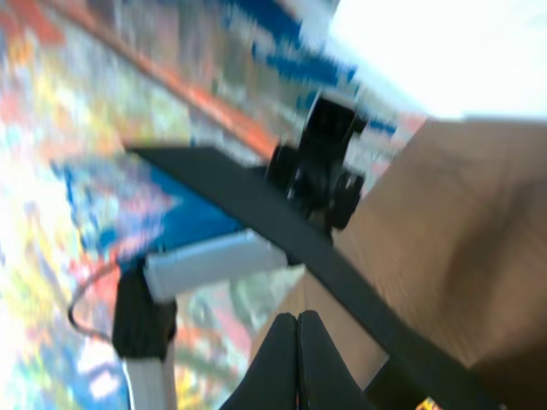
Input: Say which is more distant from the camera: pixel (x=49, y=82) or pixel (x=1, y=375).
Output: Pixel (x=1, y=375).
Input: What's the range from the camera to pixel (x=525, y=273)?
Output: 372 mm.
Input: How much distance separates the camera from pixel (x=432, y=239)?
Output: 570 mm.
Input: how much further back is pixel (x=233, y=22) compared to pixel (x=165, y=345)
Output: 638 mm.
Input: What's the camera depth reading for pixel (x=282, y=93)?
Output: 1189 mm.
